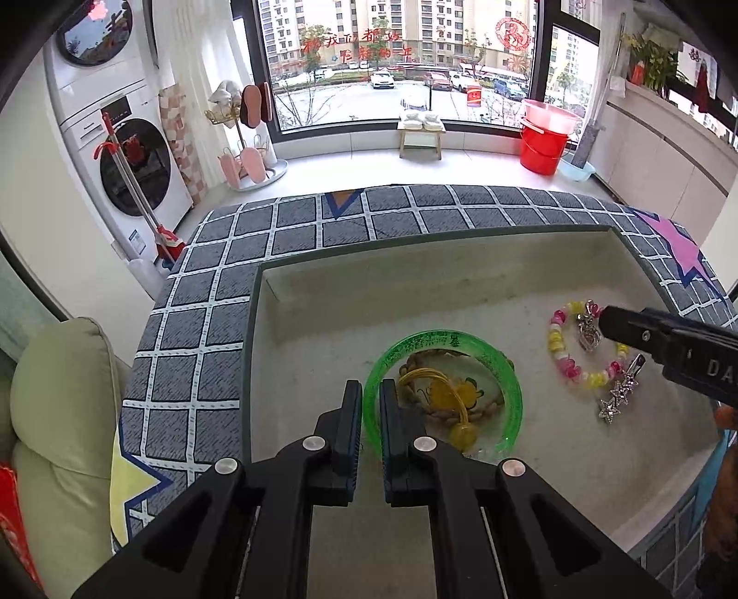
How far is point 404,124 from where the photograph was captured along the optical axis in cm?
134.4

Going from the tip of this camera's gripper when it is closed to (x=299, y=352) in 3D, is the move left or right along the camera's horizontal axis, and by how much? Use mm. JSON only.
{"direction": "left", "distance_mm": 42}

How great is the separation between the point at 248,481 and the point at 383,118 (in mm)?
1933

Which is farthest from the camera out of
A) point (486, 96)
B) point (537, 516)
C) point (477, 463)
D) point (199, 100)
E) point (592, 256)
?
point (486, 96)

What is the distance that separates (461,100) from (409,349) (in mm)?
1928

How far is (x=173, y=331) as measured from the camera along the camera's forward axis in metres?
0.174

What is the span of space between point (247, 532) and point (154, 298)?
1118 millimetres

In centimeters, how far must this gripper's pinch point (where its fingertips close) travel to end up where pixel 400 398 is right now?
1.5

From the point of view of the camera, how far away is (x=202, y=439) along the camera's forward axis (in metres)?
0.131

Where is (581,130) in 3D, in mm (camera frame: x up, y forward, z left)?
(1270, 1238, -1440)

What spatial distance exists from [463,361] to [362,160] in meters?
1.658

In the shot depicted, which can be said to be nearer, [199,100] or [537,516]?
[537,516]

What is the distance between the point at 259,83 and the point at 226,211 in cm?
161.7

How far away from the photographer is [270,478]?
0.214 feet

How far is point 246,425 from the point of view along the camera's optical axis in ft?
0.352

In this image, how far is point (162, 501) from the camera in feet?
0.346

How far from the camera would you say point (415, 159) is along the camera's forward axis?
1.473 metres

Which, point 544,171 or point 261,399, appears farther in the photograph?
point 544,171

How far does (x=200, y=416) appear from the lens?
13.9cm

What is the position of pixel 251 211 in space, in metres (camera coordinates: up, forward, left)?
(0.105, 0.256, 0.122)

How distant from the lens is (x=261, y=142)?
4.512 ft

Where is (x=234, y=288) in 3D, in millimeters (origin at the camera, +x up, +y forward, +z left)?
(20, 196, 104)

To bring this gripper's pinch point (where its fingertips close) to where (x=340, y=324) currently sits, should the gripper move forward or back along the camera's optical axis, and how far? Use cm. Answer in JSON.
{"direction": "forward", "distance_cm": 3.9}

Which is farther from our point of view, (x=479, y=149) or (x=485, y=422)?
(x=479, y=149)

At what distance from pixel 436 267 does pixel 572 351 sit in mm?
105

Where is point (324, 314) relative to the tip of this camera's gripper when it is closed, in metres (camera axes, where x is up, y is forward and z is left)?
(0.035, 0.043, 0.029)

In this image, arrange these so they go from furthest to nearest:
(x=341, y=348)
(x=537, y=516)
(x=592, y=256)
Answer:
(x=592, y=256) > (x=341, y=348) > (x=537, y=516)
